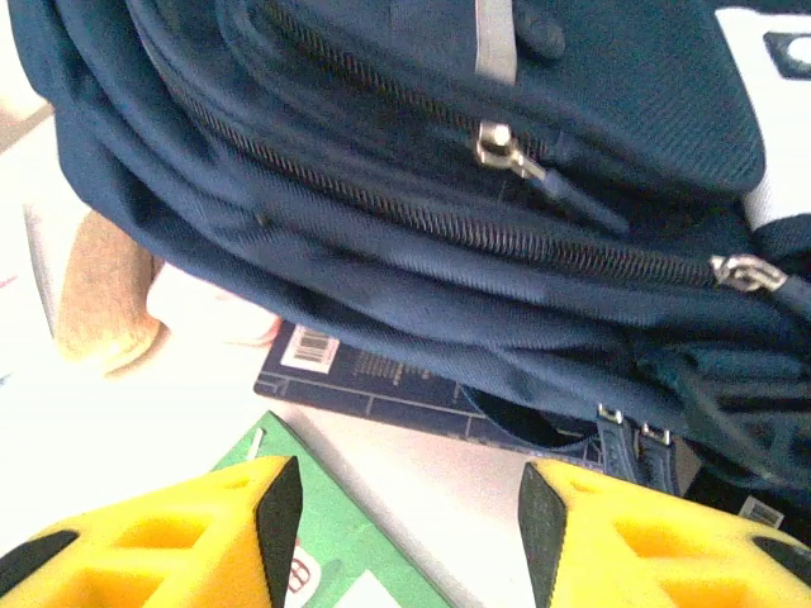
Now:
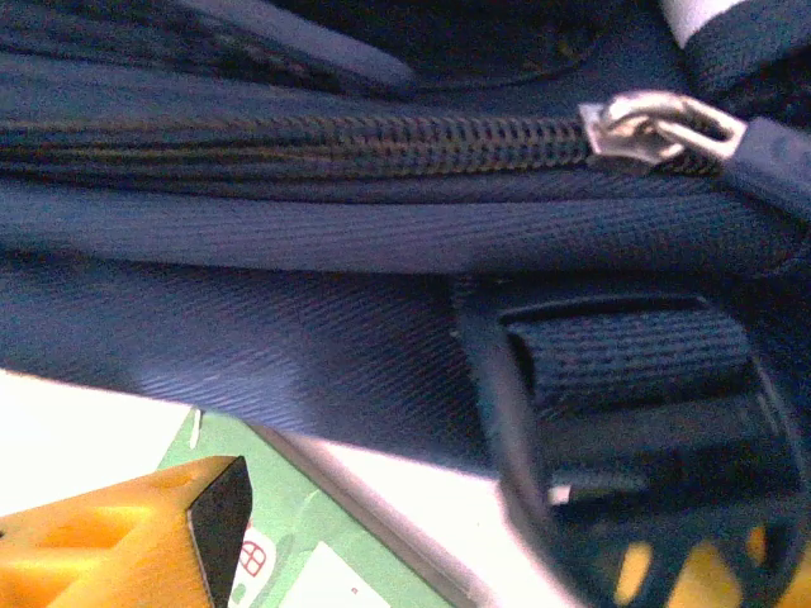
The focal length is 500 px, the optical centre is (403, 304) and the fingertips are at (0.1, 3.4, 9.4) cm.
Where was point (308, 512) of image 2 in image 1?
[358, 541]
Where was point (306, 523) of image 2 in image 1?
[354, 551]
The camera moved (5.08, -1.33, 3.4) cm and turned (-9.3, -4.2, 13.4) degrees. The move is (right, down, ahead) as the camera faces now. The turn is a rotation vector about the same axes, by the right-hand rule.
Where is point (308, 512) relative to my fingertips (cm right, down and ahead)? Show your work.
Same point in image 1: (358, 541)
Lens distortion: small
With the camera's turn undone = (358, 541) rotated by (9.3, 4.2, -13.4) degrees = (440, 448)
Shift in x = 440 − 308 = 132 px
Pixels from centre = 440 − 403 = 37 px
Depth = (focal length × move right − pixels from centre × move ahead) ÷ shift = (500 × 5.08 − 37 × 3.4) ÷ 132 = (2540 − 125.8) ÷ 132 = 2414.2 ÷ 132 = 18.3 cm
Right of the camera = (x − centre x) × depth ÷ focal length = (308 − 403) × 18.3 ÷ 500 = -3.5 cm
Down from the camera = (y − centre y) × depth ÷ focal length = (512 − 304) × 18.3 ÷ 500 = 7.6 cm
From the fingertips = (right, down, depth) − fingertips = (-3.5, 7.6, 18.3) − (0.1, 3.4, 9.4) = (-3.6, 4.2, 8.9) cm
Between the fingers? no
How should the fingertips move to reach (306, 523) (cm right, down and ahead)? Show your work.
Same point in image 1: (354, 551)
Lens distortion: small
With the camera's turn undone = (354, 551) rotated by (9.3, 4.2, -13.4) degrees = (438, 457)
Shift in x = 438 − 306 = 132 px
Pixels from centre = 438 − 403 = 35 px
Depth = (focal length × move right − pixels from centre × move ahead) ÷ shift = (500 × 5.08 − 35 × 3.4) ÷ 132 = (2540 − 119) ÷ 132 = 2421 ÷ 132 = 18.3 cm
Right of the camera = (x − centre x) × depth ÷ focal length = (306 − 403) × 18.3 ÷ 500 = -3.6 cm
Down from the camera = (y − centre y) × depth ÷ focal length = (523 − 304) × 18.3 ÷ 500 = 8.0 cm
From the fingertips = (right, down, depth) − fingertips = (-3.6, 8.0, 18.3) − (0.1, 3.4, 9.4) = (-3.7, 4.6, 8.9) cm
Between the fingers? no
